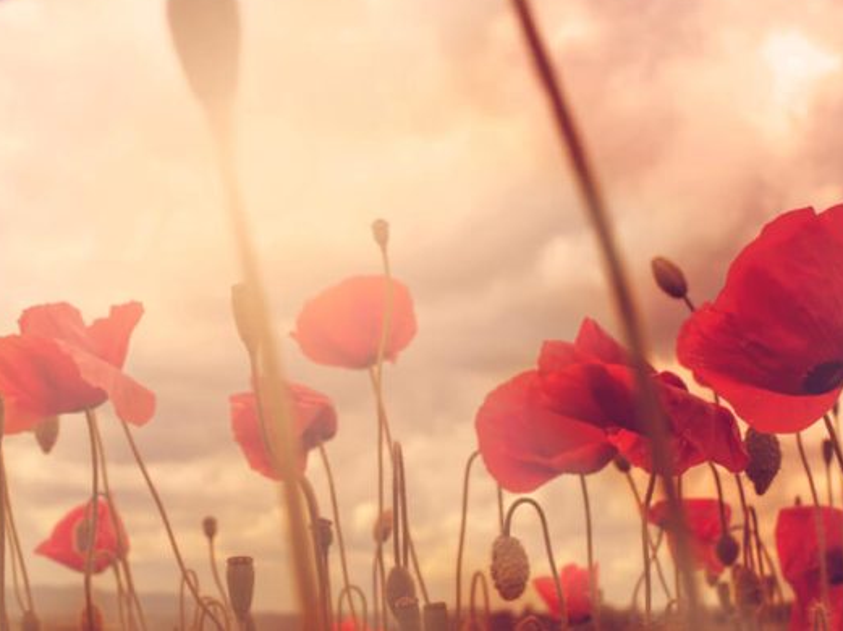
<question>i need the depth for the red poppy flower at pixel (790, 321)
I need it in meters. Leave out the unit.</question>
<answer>0.535</answer>
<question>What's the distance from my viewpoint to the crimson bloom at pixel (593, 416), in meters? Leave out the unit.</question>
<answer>0.579</answer>
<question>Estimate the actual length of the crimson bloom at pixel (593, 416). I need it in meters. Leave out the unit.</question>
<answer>0.071</answer>
